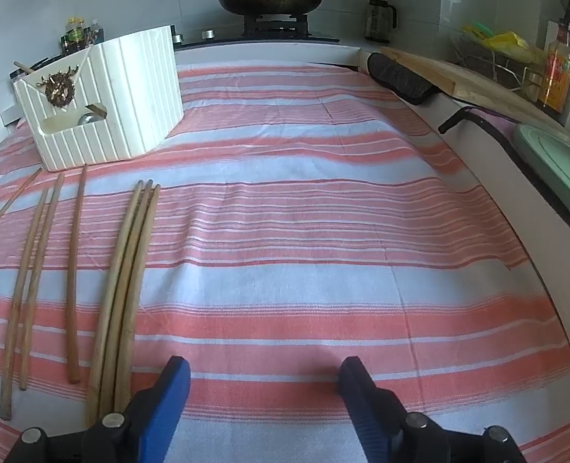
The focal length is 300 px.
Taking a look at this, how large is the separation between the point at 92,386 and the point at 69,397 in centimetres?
1.5

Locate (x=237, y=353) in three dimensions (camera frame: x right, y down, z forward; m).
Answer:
(-0.021, 0.053, 0.121)

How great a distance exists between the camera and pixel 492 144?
7.50 inches

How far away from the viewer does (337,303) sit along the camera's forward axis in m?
0.142

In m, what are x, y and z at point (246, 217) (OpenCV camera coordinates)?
(-0.024, -0.009, 0.191)

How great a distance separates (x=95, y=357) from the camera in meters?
0.113

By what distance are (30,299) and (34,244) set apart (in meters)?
0.063

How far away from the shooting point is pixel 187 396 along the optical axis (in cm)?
9.7

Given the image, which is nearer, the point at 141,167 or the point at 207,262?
the point at 207,262

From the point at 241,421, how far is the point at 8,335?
0.502 feet

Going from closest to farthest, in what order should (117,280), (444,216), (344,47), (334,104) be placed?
(117,280), (444,216), (334,104), (344,47)

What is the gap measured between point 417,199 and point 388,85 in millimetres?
300

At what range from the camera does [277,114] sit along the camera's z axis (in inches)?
12.85

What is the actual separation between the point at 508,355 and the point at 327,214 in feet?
0.455

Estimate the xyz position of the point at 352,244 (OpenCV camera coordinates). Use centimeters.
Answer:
(4.0, 0.7, 17.2)

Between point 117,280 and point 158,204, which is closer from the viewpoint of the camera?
point 117,280

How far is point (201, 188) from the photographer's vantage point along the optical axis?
21.7 centimetres

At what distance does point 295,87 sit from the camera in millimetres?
430

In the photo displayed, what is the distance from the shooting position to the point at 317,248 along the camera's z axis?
0.557 ft

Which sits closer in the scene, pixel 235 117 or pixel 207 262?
pixel 207 262

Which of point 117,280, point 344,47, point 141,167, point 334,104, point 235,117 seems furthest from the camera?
point 344,47

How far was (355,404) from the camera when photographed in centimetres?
8.3

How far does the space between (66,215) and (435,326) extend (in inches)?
10.69
